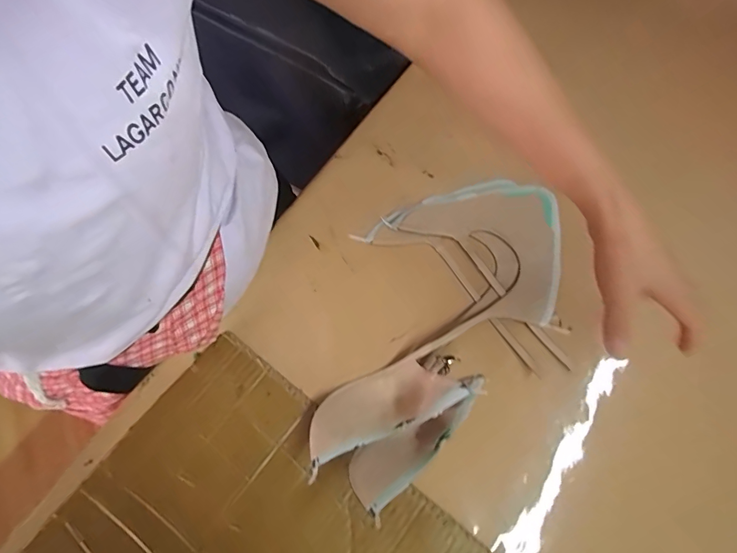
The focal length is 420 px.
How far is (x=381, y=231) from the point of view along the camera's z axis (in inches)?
20.41

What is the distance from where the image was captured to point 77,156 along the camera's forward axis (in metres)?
0.185

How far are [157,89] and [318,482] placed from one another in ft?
1.239

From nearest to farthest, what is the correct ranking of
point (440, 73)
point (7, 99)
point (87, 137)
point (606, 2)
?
point (7, 99)
point (87, 137)
point (440, 73)
point (606, 2)

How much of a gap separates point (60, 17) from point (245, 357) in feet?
1.201

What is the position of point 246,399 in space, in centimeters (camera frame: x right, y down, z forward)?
(-13.1, 13.3, 45.2)

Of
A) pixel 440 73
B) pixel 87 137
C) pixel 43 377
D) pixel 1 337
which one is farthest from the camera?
pixel 43 377

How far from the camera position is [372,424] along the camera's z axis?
1.375 ft

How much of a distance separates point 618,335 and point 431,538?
0.259m

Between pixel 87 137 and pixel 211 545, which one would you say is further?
pixel 211 545

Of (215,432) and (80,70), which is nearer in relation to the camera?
(80,70)

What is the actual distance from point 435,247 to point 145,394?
0.372m

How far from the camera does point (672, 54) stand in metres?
0.854

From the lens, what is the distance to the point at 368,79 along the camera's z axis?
63.2 centimetres

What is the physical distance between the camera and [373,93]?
0.633 metres

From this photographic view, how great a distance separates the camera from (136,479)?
1.393 feet

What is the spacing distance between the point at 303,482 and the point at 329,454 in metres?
0.056

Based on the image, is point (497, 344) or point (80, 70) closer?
point (80, 70)

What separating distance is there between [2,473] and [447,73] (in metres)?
0.764

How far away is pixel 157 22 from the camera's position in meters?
0.187

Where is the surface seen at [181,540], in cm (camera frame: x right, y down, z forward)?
(-18.3, 25.7, 40.9)

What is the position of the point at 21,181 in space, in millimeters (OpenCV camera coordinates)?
(-144, -40, 175)

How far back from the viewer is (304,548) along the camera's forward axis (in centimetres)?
40.6
